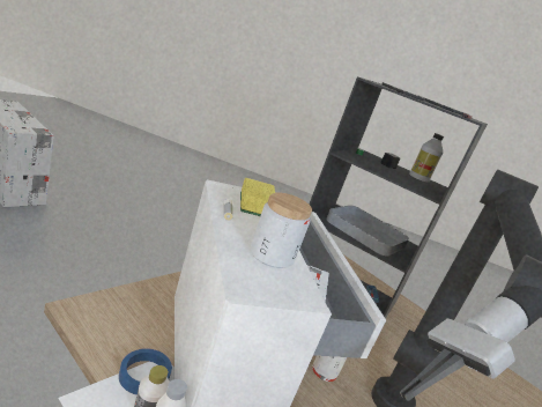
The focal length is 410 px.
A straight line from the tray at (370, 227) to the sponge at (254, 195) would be sixty-one centimetres long.
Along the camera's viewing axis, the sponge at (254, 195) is eighty-six centimetres out.
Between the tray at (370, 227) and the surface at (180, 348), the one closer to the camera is the surface at (180, 348).
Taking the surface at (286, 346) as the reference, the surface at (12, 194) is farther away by one hundred eighty-two centimetres.
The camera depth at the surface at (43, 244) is two hundred twenty-five centimetres.
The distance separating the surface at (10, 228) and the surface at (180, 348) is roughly one hundred ninety centimetres.
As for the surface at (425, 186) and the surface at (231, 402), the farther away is the surface at (425, 186).
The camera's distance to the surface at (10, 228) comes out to two hundred twenty-nine centimetres.
